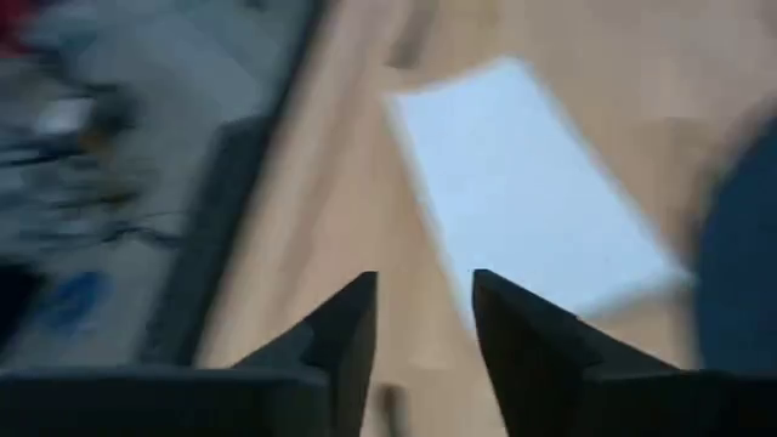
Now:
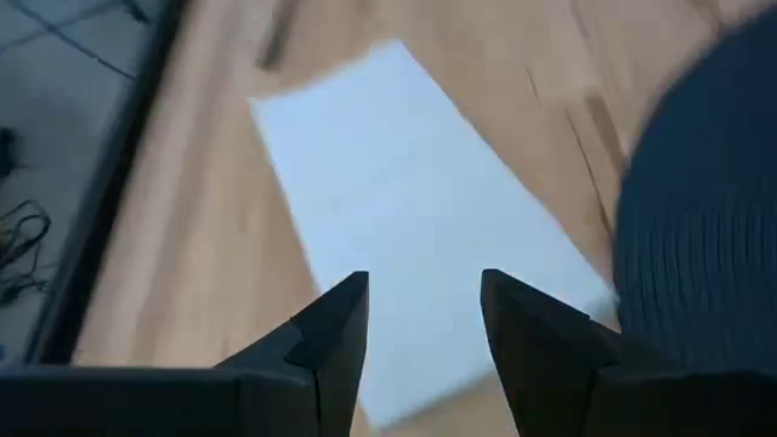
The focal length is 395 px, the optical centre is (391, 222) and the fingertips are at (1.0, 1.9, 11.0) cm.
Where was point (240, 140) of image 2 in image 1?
[375, 126]
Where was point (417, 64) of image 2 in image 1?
[530, 81]
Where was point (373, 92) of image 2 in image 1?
[492, 99]
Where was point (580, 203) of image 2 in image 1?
[669, 201]
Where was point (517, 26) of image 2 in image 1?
[627, 52]
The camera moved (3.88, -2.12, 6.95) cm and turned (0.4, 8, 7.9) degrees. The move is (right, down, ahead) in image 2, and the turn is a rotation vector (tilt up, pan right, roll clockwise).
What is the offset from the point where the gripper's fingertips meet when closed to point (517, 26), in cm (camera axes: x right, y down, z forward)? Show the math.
In image 1: (627, 52)
Lens distortion: small, but the parallax is too slight for a reliable depth
Depth ≈ 26.7 cm
Right of the camera ≈ 8.6 cm
Down from the camera ≈ -13.4 cm
From the fingertips = (right, down, depth) - fingertips = (8.6, -13.4, 26.7) - (1.0, 1.9, 11.0) = (7.6, -15.3, 15.7) cm
Between the fingers? no
